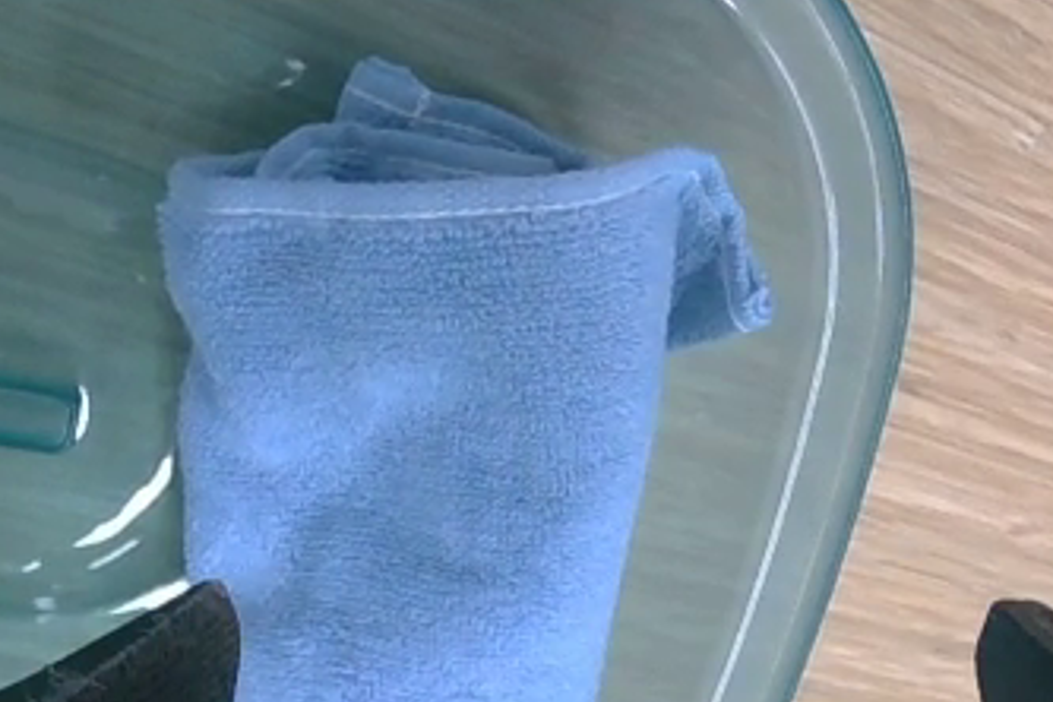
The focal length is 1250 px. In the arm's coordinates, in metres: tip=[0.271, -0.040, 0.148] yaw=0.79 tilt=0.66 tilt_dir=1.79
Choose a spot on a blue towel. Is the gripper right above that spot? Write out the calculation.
Blue towel: pixel (437, 308)
Where the gripper would land: (460, 447)
Gap right in the image ≈ -0.003 m
Gap up in the image ≈ 0.025 m
Image right, in the arm's axes = (cos(yaw), sin(yaw)) = (cos(0.79), sin(0.79)) = (0.704, 0.710)
Image up, in the arm's axes = (-sin(yaw), cos(yaw)) = (-0.710, 0.704)
Move = gap right * image right + gap up * image up = -0.003 * (0.704, 0.710) + 0.025 * (-0.710, 0.704) = (-0.020, 0.015) m
Goal = tip + move = (0.271, -0.040) + (-0.020, 0.015) = (0.251, -0.025) m
Length of the move = sqrt((-0.020)^2 + 0.015^2) = 0.025 m
Lined up (within 0.02 m)? 0.025 >= 0.02, so no
